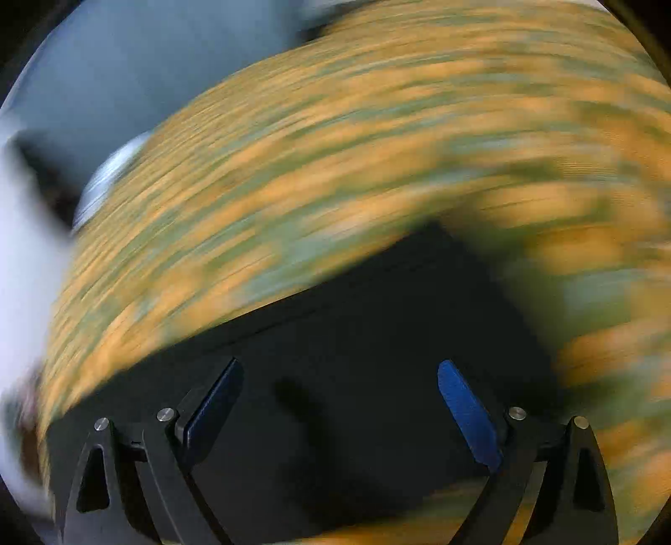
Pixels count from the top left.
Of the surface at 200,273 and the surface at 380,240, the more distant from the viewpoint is the surface at 200,273.
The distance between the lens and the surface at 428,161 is sixteen centimetres.
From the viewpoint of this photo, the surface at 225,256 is nineteen centimetres away.
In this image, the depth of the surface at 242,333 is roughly fifteen centimetres.
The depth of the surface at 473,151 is fifteen centimetres.
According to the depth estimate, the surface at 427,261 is thirteen centimetres from the camera.
